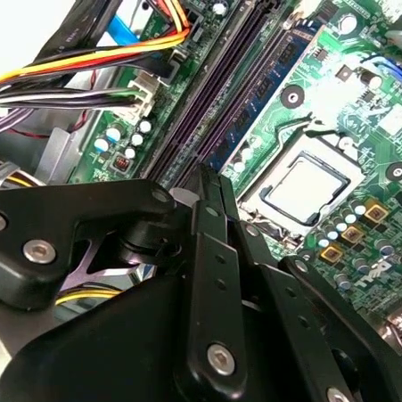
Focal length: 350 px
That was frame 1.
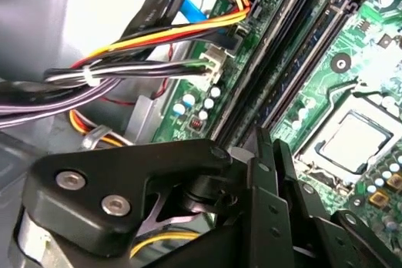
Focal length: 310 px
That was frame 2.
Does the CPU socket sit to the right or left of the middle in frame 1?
right

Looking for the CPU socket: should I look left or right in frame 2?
right

